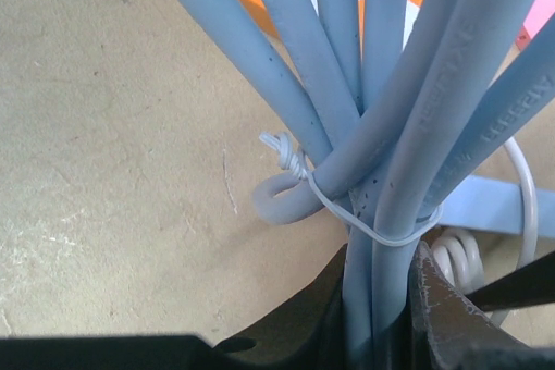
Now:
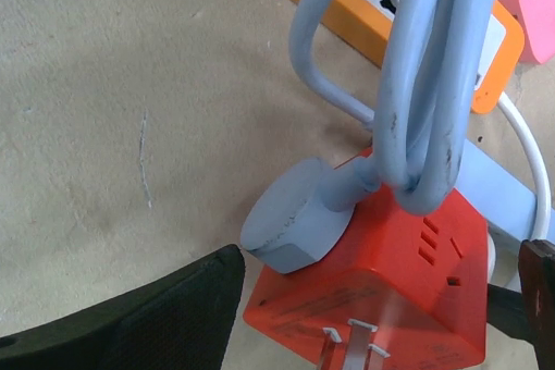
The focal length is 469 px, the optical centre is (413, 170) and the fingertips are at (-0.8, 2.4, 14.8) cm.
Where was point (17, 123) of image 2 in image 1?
[145, 161]
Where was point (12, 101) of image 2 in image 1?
[141, 146]
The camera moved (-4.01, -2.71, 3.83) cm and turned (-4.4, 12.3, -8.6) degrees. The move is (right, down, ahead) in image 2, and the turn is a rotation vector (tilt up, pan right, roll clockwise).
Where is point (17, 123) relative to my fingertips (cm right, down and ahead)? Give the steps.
In image 1: (145, 161)
Lens distortion: small
Without the rotation = (145, 161) rotated by (4.4, -12.3, 8.6) degrees = (-4, 65)
Disparity in y = 65 − 123 = -58 px
Pixels from centre = 65 − 170 = -105 px
Depth = (focal length × move down − pixels from centre × move ahead) ÷ disparity = (469 × (-2.71) − (-105) × 3.83) ÷ (-58) = (-1270.99 − (-402.15)) ÷ (-58) = -868.84 ÷ (-58) = 15.0 cm
Right of the camera = (x − centre x) × depth ÷ focal length = (17 − 413) × 15.0 ÷ 469 = -12.7 cm
Down from the camera = (y − centre y) × depth ÷ focal length = (123 − 170) × 15.0 ÷ 469 = -1.5 cm
From the fingertips = (right, down, depth) − fingertips = (-12.7, -1.5, 15.0) − (-0.8, 2.4, 14.8) = (-11.9, -3.9, 0.2) cm
Between the fingers? no
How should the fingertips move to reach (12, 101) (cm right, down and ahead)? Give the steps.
In image 1: (141, 146)
Lens distortion: small
Without the rotation = (141, 146) rotated by (4.4, -12.3, 8.6) degrees = (-8, 46)
Disparity in y = 46 − 101 = -55 px
Pixels from centre = 46 − 170 = -124 px
Depth = (focal length × move down − pixels from centre × move ahead) ÷ disparity = (469 × (-2.71) − (-124) × 3.83) ÷ (-55) = (-1270.99 − (-474.92)) ÷ (-55) = -796.07 ÷ (-55) = 14.5 cm
Right of the camera ≈ -12.6 cm
Down from the camera ≈ -2.2 cm
From the fingertips = (right, down, depth) − fingertips = (-12.6, -2.2, 14.5) − (-0.8, 2.4, 14.8) = (-11.8, -4.6, -0.3) cm
Between the fingers? no
